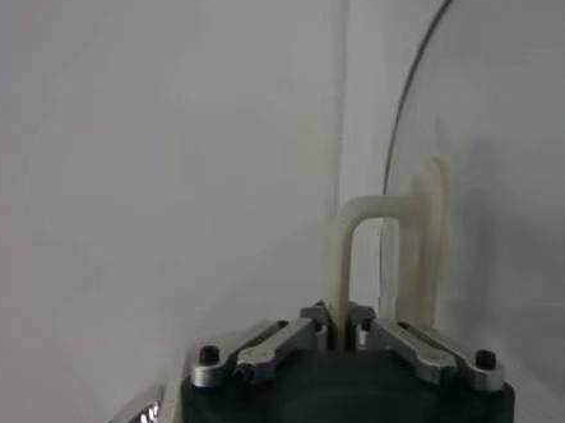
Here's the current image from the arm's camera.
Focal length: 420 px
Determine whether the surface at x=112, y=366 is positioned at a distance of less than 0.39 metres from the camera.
no
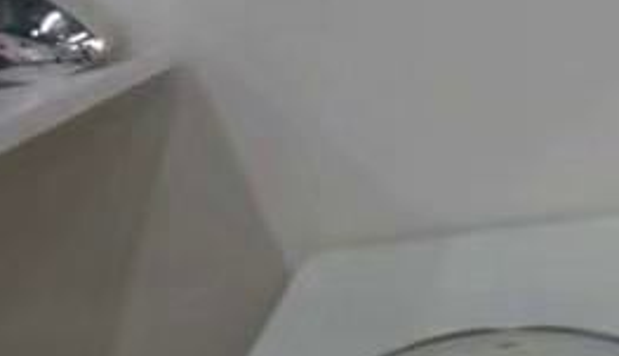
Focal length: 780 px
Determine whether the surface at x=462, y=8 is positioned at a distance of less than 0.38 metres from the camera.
no
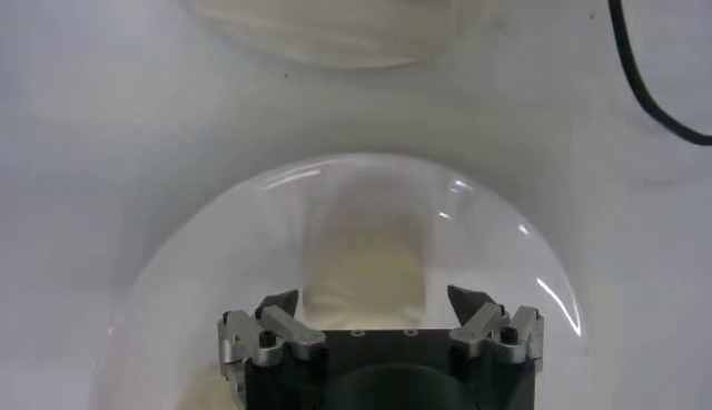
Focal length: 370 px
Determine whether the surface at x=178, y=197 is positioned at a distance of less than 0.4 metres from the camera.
yes
